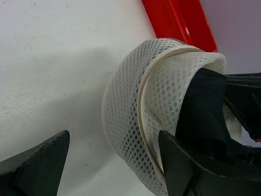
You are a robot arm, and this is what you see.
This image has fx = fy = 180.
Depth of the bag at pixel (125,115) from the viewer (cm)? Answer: 16.6 centimetres
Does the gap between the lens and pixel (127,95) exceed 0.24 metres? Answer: No
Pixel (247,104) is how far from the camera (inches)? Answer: 7.4 inches
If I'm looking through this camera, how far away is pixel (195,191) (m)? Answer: 0.077 metres
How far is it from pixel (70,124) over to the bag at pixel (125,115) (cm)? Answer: 13.3 centimetres
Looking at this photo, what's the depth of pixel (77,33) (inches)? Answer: 12.5 inches
